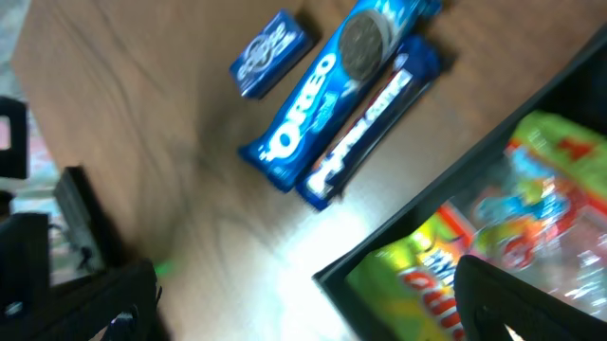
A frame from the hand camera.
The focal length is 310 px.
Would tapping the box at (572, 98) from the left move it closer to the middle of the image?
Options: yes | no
no
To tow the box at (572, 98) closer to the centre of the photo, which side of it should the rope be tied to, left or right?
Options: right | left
left
